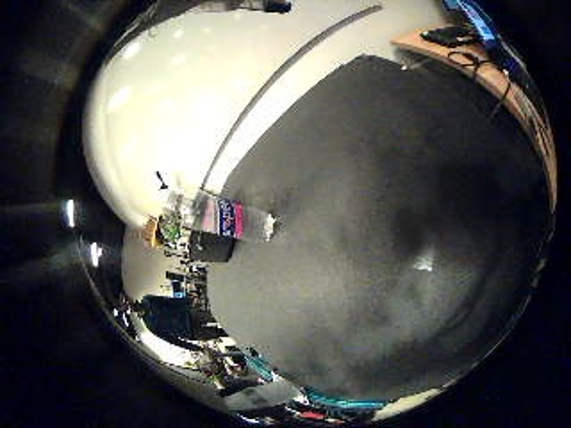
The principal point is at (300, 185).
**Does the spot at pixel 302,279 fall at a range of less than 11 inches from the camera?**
Yes.

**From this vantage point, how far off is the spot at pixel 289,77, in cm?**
About 44.0 centimeters.

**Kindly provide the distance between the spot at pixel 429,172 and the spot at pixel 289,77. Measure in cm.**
About 55.4 centimeters.

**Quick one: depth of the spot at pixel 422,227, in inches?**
About 4.9 inches.

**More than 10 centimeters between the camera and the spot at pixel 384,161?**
Yes.

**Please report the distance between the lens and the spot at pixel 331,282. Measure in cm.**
About 16.5 centimeters.

